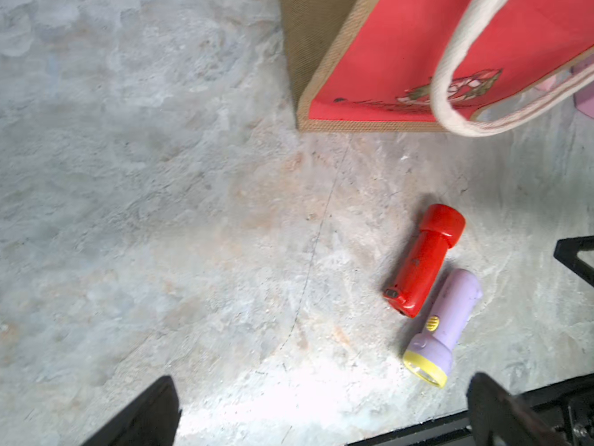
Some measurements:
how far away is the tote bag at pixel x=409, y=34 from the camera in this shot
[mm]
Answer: Around 209 mm.
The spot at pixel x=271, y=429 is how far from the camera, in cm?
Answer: Around 28.7 cm.
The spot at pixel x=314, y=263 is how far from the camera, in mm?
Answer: Around 317 mm.
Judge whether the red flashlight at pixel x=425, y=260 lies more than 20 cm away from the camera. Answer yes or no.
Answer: Yes.
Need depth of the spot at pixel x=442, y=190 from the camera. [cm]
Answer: Around 36.7 cm.
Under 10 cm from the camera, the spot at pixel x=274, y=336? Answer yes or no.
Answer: No.
